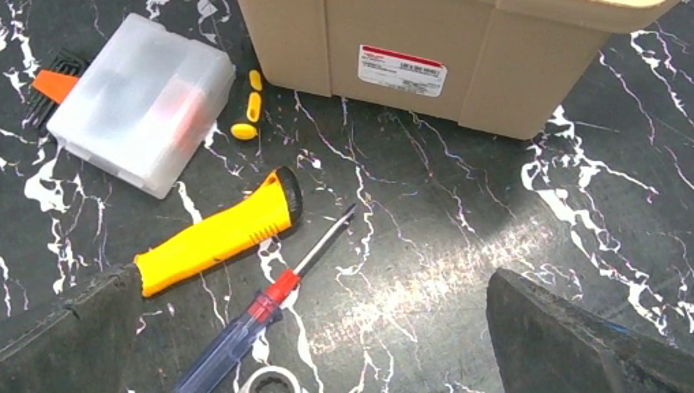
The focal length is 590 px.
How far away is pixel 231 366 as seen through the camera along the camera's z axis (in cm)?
35.7

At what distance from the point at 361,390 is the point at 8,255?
257 millimetres

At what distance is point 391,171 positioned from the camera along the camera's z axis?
41.5 cm

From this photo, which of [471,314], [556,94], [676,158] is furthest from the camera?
[676,158]

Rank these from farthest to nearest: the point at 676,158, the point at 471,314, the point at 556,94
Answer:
1. the point at 676,158
2. the point at 471,314
3. the point at 556,94

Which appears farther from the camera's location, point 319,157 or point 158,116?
point 319,157

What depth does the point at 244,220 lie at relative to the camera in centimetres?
37.9

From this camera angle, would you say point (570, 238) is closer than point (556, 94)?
No

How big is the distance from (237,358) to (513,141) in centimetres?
23.9

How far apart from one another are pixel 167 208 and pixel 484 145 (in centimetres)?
22.7

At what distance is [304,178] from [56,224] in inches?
6.95

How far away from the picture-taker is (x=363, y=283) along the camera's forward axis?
1.263 ft

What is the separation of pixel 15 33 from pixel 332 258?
0.318 meters

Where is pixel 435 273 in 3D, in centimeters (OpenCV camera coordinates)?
(5.7, 5.0, 38.7)

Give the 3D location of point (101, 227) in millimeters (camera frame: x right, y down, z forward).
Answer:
(-171, 21, 401)

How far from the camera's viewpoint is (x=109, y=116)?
387 millimetres

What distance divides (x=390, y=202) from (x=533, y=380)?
0.289 m

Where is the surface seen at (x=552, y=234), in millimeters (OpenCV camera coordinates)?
(136, 25, 397)

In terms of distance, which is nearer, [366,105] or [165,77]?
[165,77]

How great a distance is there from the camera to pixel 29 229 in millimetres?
400

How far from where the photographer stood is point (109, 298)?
125 millimetres

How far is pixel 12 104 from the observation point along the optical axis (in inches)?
17.26

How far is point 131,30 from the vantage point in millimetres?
412
